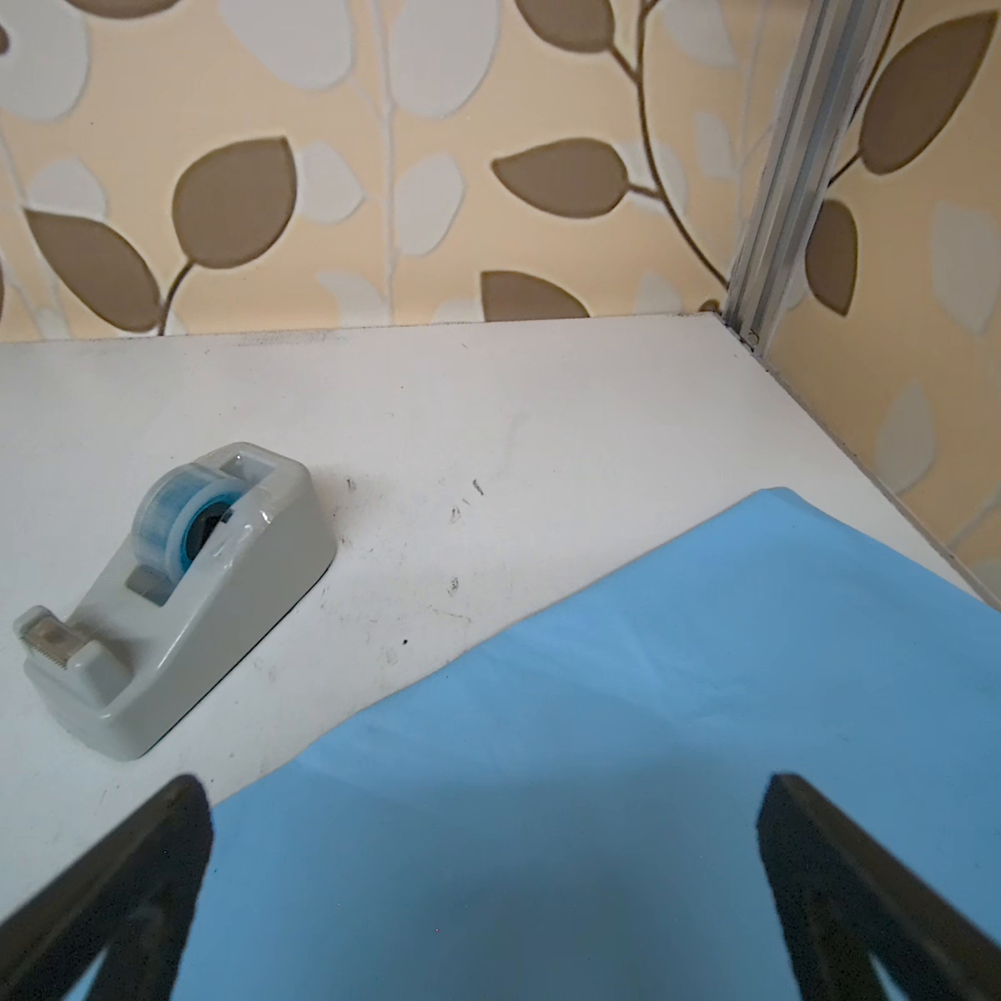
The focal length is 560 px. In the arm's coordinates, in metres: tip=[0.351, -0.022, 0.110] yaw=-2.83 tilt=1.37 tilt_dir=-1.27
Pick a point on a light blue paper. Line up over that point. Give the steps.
Light blue paper: at (706, 693)
Where the gripper would land: (470, 979)
Error right in the picture ≈ 0.091 m
Error up in the picture ≈ 0.081 m
Picture right, in the arm's axes = (cos(yaw), sin(yaw)) = (cos(-2.83), sin(-2.83)) = (-0.952, -0.307)
Picture up, in the arm's axes = (-sin(yaw), cos(yaw)) = (0.307, -0.952)
Move = error right × picture right + error up × picture up = 0.091 × (-0.952, -0.307) + 0.081 × (0.307, -0.952) = (-0.062, -0.105) m
Target = tip + move = (0.351, -0.022) + (-0.062, -0.105) = (0.289, -0.127) m
Length of the move = √((-0.062)² + (-0.105)²) = 0.122 m
Lined up before the move (within 0.02 m)? 0.122 ≥ 0.02, so no
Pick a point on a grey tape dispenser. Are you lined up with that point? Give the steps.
Grey tape dispenser: at (178, 597)
Where the gripper would land: (470, 979)
Error right in the picture ≈ -0.109 m
Error up in the picture ≈ 0.097 m
Picture right, in the arm's axes = (cos(yaw), sin(yaw)) = (cos(-2.83), sin(-2.83)) = (-0.952, -0.307)
Picture up, in the arm's axes = (-sin(yaw), cos(yaw)) = (0.307, -0.952)
Move = error right × picture right + error up × picture up = -0.109 × (-0.952, -0.307) + 0.097 × (0.307, -0.952) = (0.134, -0.059) m
Target = tip + move = (0.351, -0.022) + (0.134, -0.059) = (0.485, -0.081) m
Length of the move = √(0.134² + (-0.059)²) = 0.146 m
Lined up (within 0.02 m)? 0.146 ≥ 0.02, so no
